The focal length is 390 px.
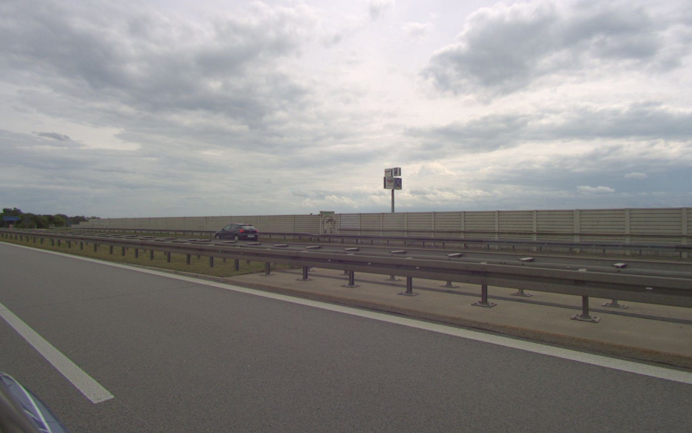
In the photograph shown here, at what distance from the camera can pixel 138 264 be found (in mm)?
12766

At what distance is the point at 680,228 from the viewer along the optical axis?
16783 millimetres

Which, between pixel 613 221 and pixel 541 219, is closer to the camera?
pixel 613 221

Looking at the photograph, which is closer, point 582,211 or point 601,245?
point 601,245

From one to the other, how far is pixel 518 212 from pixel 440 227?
4.71 metres

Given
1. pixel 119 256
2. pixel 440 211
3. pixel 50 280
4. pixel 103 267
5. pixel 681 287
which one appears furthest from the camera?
pixel 440 211

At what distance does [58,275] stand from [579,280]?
12.0m

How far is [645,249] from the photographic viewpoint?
653 inches

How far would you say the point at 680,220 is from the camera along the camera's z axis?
16.8m

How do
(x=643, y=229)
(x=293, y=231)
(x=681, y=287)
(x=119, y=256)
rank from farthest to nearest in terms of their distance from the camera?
(x=293, y=231) → (x=643, y=229) → (x=119, y=256) → (x=681, y=287)

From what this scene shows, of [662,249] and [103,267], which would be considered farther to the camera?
[662,249]

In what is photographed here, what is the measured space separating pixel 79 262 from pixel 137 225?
4717 cm

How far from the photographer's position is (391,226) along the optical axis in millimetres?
26666

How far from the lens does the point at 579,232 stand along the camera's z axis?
19292mm

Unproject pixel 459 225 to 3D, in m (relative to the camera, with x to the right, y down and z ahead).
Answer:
(6.76, 0.52, 23.39)

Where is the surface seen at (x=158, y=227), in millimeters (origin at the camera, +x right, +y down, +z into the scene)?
(-24701, 1443, 51912)

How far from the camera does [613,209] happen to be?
1839 centimetres

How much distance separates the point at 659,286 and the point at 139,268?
12179 mm

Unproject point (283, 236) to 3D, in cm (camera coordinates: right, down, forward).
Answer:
(-525, 166, 3310)

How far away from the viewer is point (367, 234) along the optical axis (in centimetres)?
2797

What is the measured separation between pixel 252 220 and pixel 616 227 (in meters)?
29.4

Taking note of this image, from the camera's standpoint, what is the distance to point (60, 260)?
49.2 ft

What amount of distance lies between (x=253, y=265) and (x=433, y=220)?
51.1 ft
